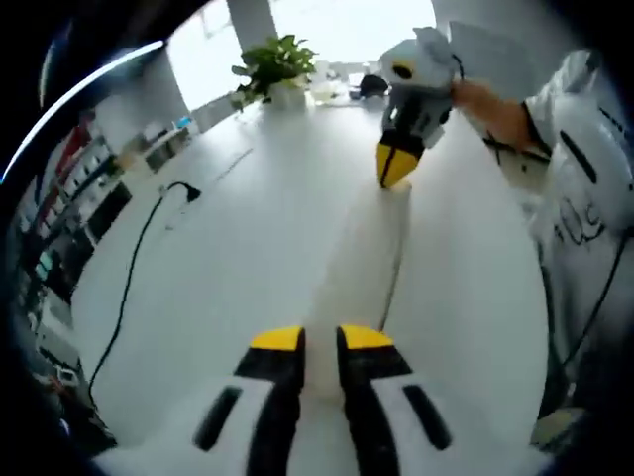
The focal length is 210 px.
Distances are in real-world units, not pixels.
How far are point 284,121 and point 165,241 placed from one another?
52.3cm

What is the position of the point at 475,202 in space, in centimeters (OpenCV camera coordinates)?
(20.6, -4.5, 22.4)

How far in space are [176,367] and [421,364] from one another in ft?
0.821

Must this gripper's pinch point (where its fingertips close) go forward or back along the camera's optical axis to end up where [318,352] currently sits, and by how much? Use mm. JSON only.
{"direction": "forward", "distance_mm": 31}

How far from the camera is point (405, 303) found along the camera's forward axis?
167mm

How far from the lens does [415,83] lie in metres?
0.159

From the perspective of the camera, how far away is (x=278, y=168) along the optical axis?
1.239ft

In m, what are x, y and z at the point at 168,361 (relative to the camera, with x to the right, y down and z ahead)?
(-0.182, 0.148, 0.160)

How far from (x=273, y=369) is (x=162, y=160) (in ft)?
10.943

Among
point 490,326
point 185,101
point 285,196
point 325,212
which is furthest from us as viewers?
point 185,101

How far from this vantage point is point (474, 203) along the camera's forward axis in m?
0.223

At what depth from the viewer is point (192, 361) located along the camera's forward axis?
0.160m

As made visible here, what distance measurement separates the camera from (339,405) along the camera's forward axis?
12.2 cm

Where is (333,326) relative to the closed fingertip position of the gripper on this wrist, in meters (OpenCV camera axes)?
(0.011, 0.028, 0.045)

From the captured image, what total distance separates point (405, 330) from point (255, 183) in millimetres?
331

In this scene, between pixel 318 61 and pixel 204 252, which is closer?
pixel 204 252

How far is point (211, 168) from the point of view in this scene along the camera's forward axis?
18.90 inches

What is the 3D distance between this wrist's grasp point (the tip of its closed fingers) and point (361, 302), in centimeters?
6.6

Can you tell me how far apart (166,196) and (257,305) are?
0.486m

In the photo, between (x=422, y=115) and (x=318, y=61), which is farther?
(x=318, y=61)

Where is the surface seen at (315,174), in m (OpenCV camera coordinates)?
(-0.013, -0.103, 0.334)

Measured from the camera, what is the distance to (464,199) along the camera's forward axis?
0.232m

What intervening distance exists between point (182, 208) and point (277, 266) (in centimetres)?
30.8

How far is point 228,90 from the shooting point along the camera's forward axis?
7.739 ft

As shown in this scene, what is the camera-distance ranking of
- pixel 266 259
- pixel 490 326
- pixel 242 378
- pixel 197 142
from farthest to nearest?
pixel 197 142 → pixel 266 259 → pixel 490 326 → pixel 242 378

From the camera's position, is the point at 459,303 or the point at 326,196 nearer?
the point at 459,303

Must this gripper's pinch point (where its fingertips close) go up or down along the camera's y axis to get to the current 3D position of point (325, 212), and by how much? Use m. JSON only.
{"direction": "up", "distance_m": 0.081}
